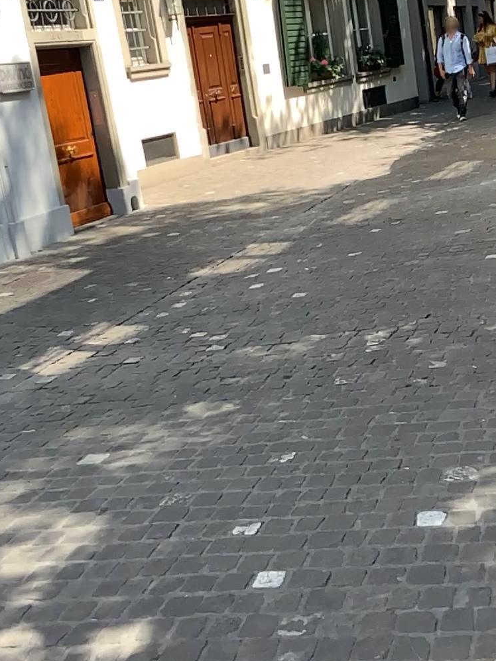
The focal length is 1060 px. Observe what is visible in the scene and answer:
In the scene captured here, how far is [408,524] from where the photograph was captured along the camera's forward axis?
3.13m

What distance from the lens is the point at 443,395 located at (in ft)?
13.7

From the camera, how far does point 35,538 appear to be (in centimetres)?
361

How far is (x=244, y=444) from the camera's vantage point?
4090 mm

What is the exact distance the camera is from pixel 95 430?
462cm

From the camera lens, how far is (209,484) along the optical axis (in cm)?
376
